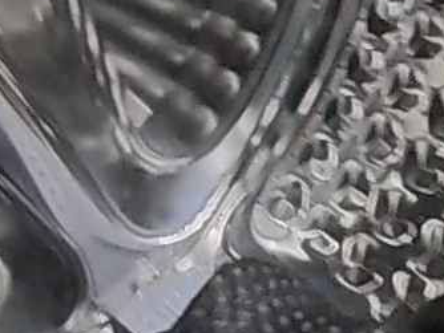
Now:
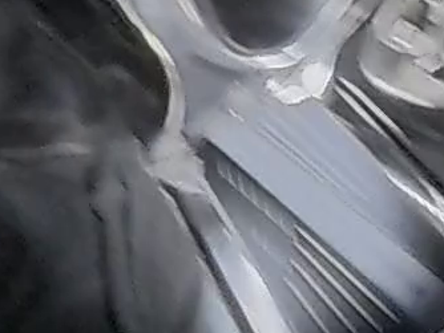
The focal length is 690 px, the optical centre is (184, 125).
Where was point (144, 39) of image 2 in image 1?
[51, 230]
